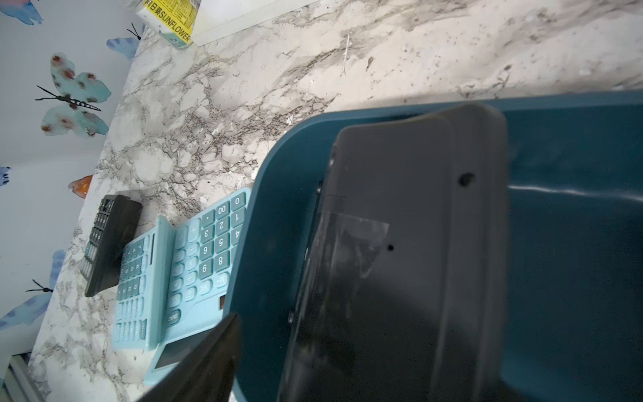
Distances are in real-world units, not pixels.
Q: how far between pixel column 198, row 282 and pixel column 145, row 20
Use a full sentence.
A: Pixel column 145, row 20 lies at a distance from pixel column 198, row 282 of about 38.5 centimetres.
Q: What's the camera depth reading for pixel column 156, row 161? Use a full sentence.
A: The distance from the camera to pixel column 156, row 161 comes out to 34.6 centimetres.
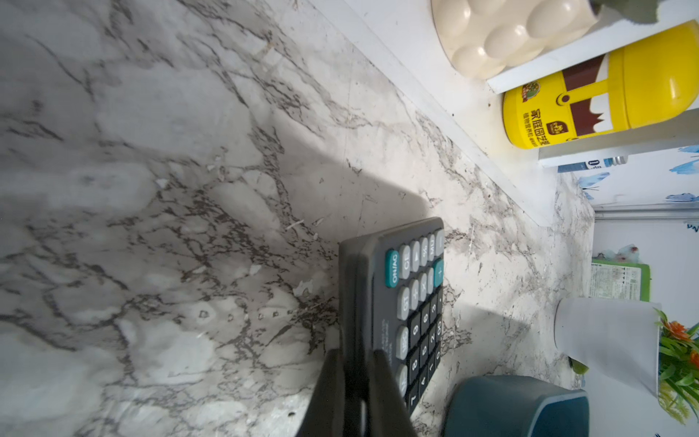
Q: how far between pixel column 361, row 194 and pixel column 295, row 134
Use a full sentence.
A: Pixel column 295, row 134 lies at a distance from pixel column 361, row 194 of about 5.4 centimetres.
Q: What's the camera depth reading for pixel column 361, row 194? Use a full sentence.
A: The distance from the camera to pixel column 361, row 194 comes out to 16.3 centimetres.
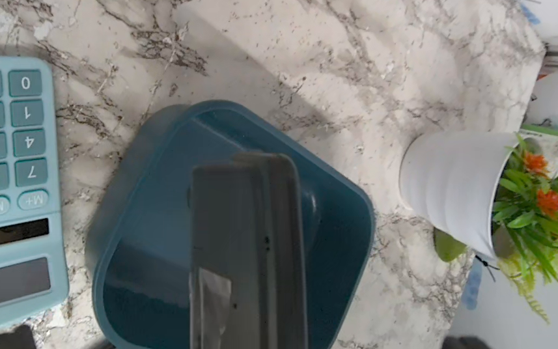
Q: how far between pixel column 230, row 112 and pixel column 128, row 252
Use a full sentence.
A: Pixel column 128, row 252 lies at a distance from pixel column 230, row 112 of about 13.3 centimetres.
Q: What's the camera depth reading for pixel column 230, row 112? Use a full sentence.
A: The distance from the camera to pixel column 230, row 112 comes out to 29.4 centimetres.
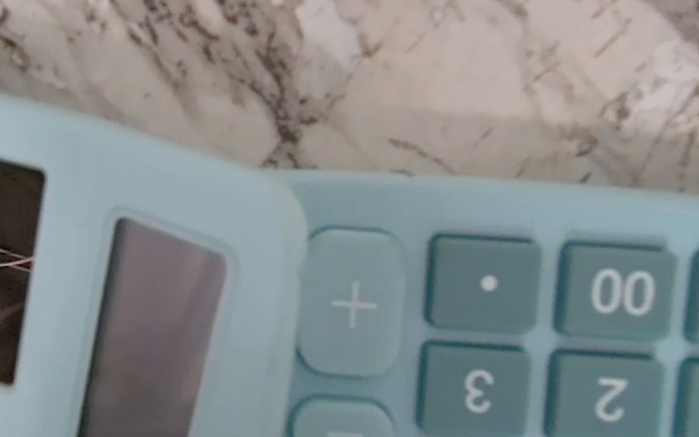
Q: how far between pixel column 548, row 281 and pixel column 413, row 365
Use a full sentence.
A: Pixel column 413, row 365 lies at a distance from pixel column 548, row 281 of about 2.5 centimetres.
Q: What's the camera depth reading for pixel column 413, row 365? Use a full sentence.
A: The distance from the camera to pixel column 413, row 365 comes out to 10.5 centimetres.
